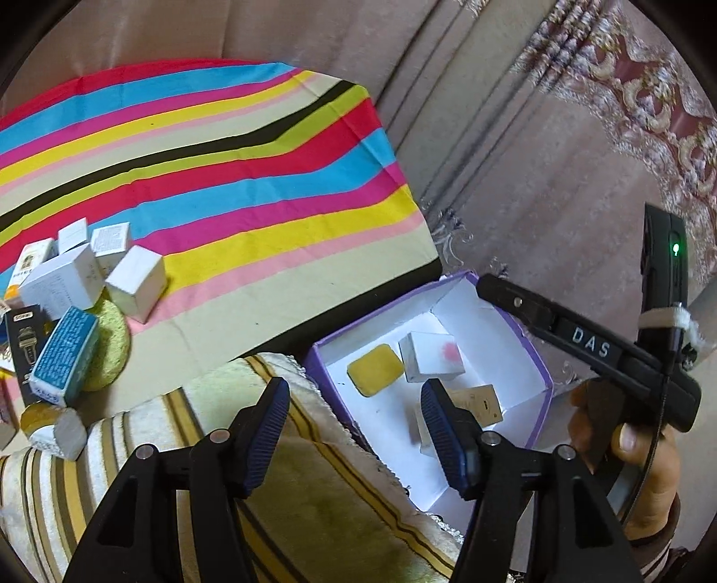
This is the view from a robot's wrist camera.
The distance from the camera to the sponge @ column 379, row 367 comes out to 34 cm.
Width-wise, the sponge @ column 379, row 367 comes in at 7 cm.
